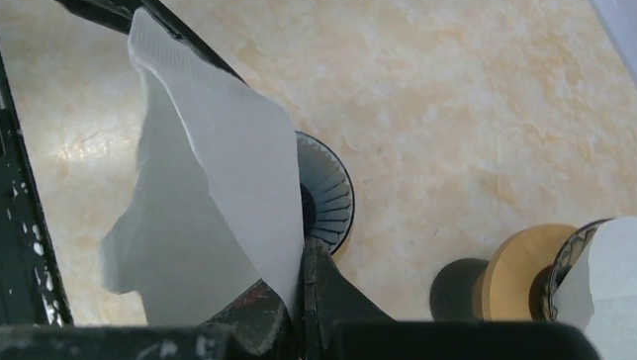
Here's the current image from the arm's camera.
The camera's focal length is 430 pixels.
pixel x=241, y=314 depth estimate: 0.08 m
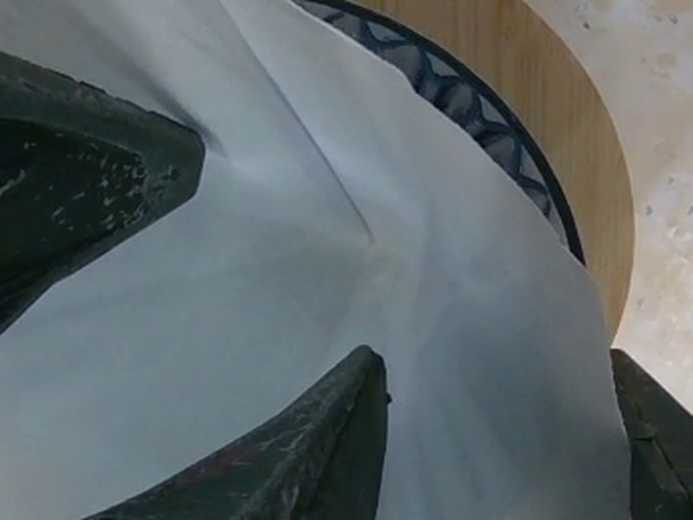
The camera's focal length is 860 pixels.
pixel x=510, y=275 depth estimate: 0.12 m
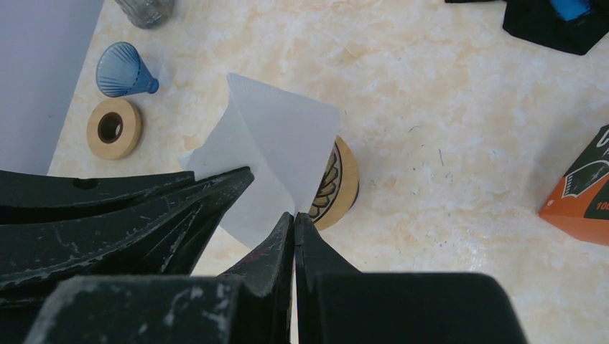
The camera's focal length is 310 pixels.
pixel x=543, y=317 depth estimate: 0.38 m
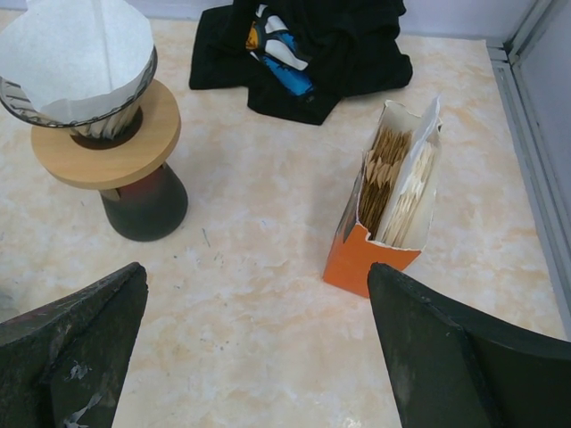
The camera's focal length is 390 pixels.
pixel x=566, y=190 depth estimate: 0.53 m
